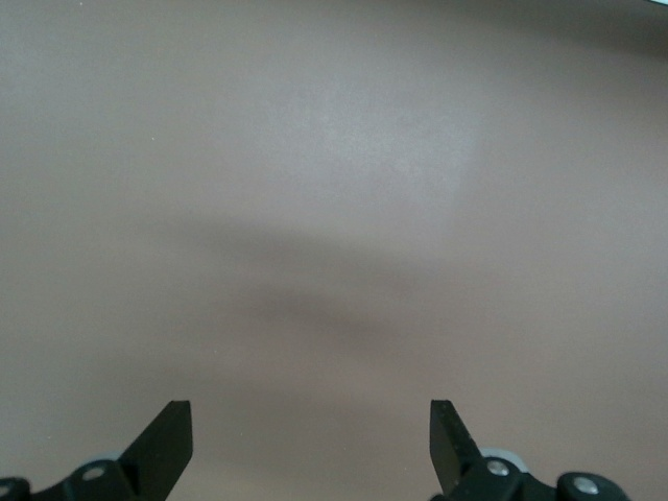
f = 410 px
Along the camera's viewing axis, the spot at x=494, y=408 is 55.2 cm out.
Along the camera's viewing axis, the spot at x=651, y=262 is 51.7 cm out.
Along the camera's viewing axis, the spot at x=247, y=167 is 50.6 cm out.
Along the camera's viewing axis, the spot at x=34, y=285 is 53.4 cm out.
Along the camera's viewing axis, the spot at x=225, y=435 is 56.4 cm out.
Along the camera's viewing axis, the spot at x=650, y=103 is 48.4 cm out.
